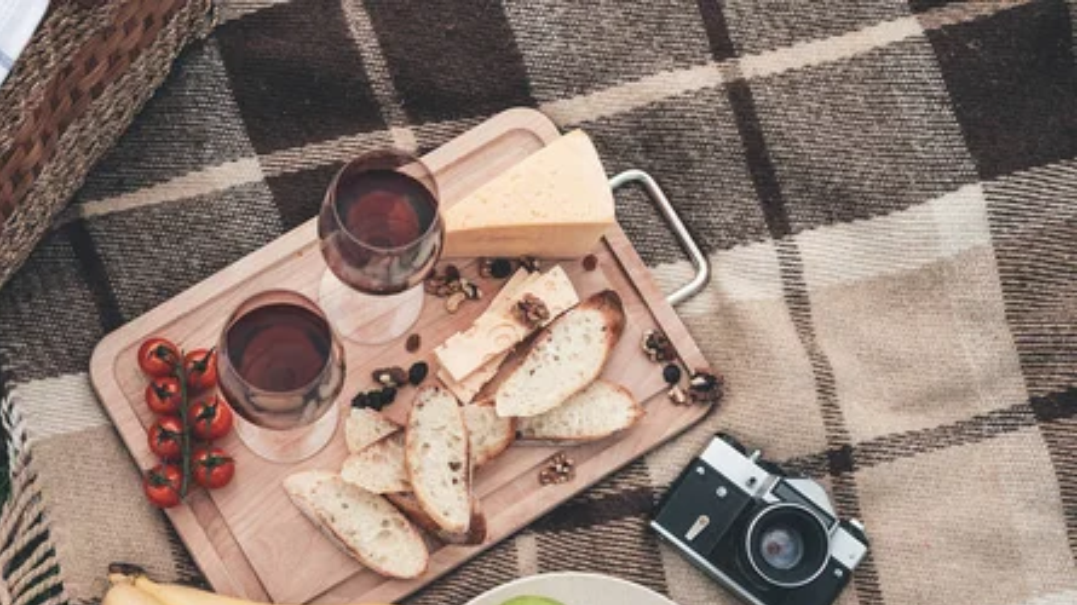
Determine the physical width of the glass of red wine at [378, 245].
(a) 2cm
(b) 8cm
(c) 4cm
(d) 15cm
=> (b) 8cm
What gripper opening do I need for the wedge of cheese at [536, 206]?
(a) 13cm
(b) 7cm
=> (b) 7cm
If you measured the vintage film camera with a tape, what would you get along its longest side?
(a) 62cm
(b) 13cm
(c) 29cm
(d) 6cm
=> (b) 13cm
